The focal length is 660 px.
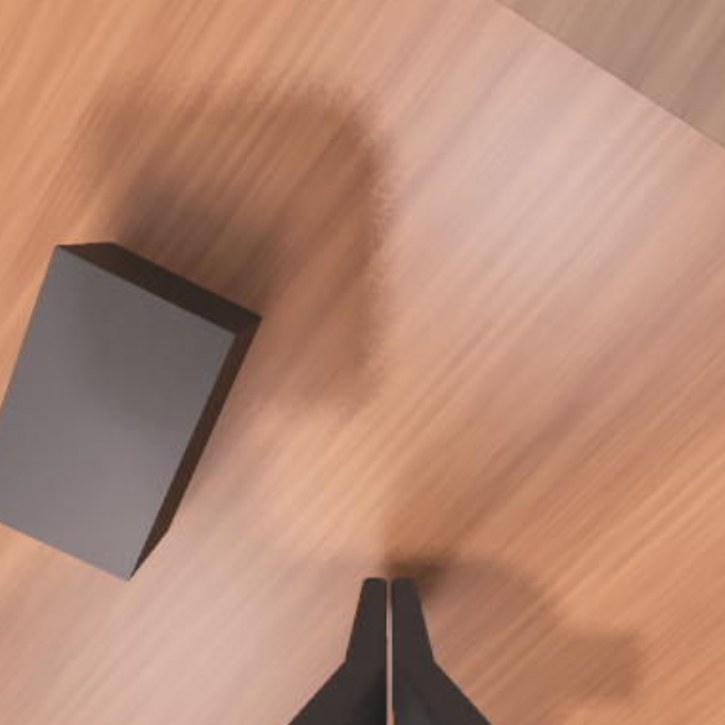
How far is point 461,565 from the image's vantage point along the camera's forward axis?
123 millimetres

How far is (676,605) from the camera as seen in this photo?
12.2 cm

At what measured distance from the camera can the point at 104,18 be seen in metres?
0.109

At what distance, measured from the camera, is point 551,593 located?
4.86 inches

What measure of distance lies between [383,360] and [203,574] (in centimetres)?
5.6

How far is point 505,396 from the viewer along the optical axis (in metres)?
0.116

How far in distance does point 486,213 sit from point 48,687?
0.130 metres

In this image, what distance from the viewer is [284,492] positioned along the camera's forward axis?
0.123 metres

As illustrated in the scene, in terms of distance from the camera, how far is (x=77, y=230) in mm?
116

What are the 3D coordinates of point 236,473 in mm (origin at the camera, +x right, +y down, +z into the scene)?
(-24, 21, 123)

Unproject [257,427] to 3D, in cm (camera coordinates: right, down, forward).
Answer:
(-1.9, 1.2, 12.1)

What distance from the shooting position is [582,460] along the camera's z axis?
118 mm

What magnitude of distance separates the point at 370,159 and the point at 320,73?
0.015 meters

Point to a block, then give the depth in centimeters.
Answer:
(109, 404), 10.2 centimeters
